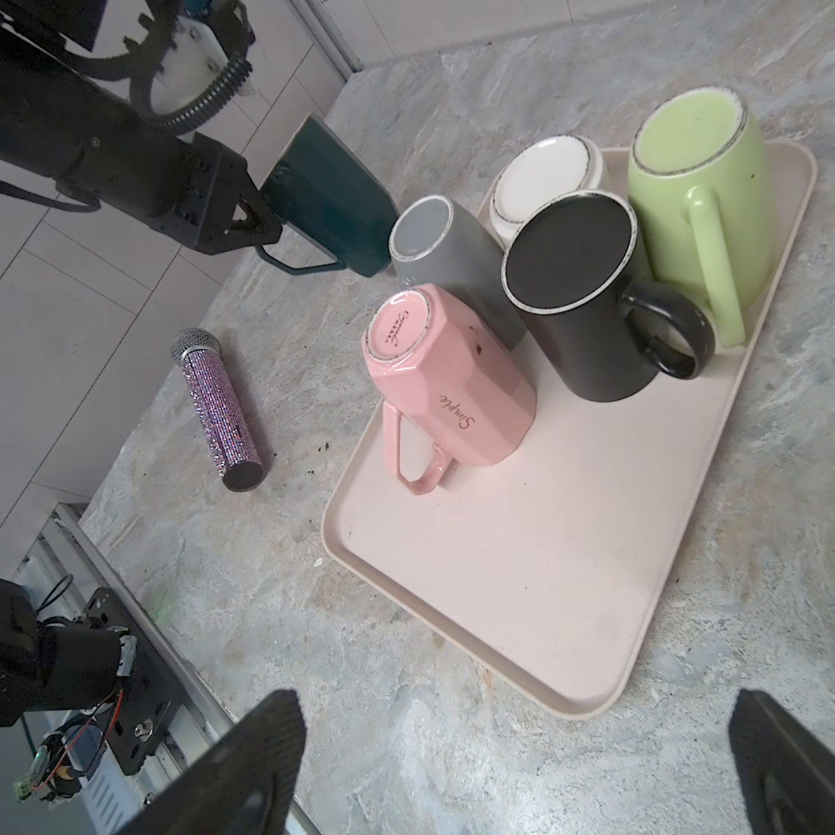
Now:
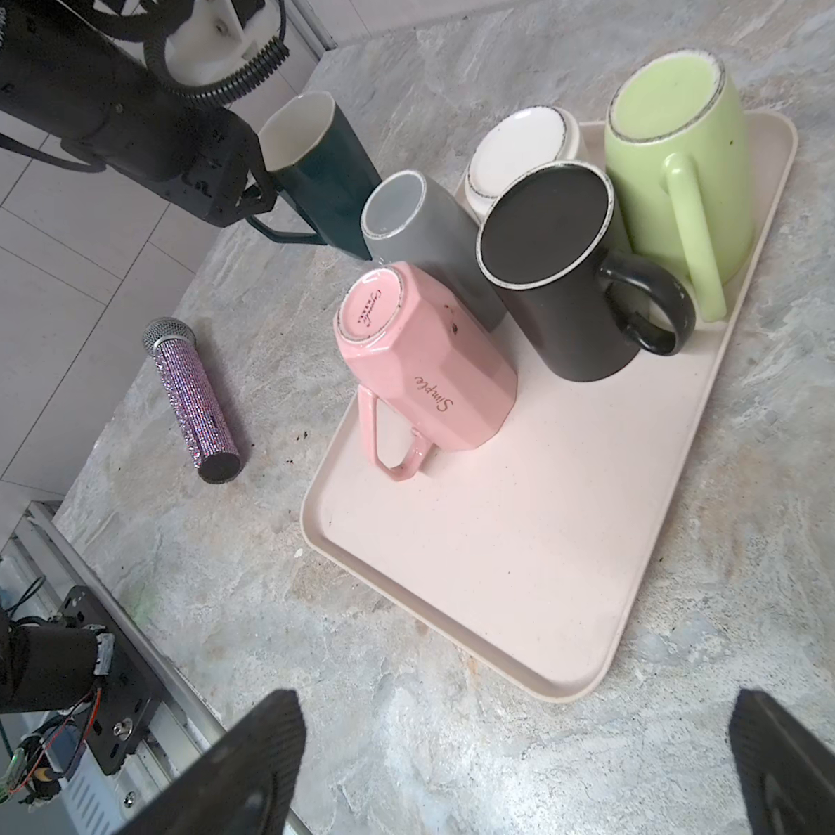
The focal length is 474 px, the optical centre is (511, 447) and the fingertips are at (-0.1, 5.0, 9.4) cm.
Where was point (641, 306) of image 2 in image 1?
[661, 331]
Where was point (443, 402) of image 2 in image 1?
[465, 419]
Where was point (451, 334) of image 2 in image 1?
[475, 354]
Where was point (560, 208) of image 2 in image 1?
[584, 237]
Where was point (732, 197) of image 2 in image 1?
[752, 227]
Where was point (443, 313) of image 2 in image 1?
[468, 334]
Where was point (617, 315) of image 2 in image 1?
[637, 339]
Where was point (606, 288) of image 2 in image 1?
[627, 314]
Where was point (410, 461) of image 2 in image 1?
[430, 475]
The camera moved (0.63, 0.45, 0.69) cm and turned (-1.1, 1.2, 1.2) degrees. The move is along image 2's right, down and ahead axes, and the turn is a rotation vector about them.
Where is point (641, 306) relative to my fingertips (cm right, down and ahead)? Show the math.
Match in image 1: (661, 331)
Lens distortion: small, but non-square pixels can throw off triangulation
Estimated depth: about 29.1 cm
Right of the camera: about 8.0 cm
Down from the camera: about -8.1 cm
Offset = (right, down, depth) - fingertips = (8.0, -8.1, 29.1) - (-0.1, 5.0, 9.4) = (8.1, -13.1, 19.7) cm
If I closed now, would that point be between the fingertips? no
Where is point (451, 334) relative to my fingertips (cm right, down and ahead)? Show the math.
Match in image 1: (475, 354)
Lens distortion: small
With the camera's turn undone = (475, 354) rotated by (1.1, -1.2, -1.2) degrees = (463, 345)
Parallax in x = 463 - 451 = 12 px
Pixels from centre = 463 - 511 = -48 px
Depth = (focal length * move right - pixels from centre * move ahead) / parallax = (474 * 0.63 - (-48) * 0.69) / 12 = (298.62 - (-33.12)) / 12 = 331.74 / 12 = 27.6 cm
Right of the camera: about -3.5 cm
Down from the camera: about -6.2 cm
Offset = (right, down, depth) - fingertips = (-3.5, -6.2, 27.6) - (-0.1, 5.0, 9.4) = (-3.4, -11.2, 18.2) cm
If I closed now, would that point be between the fingertips? no
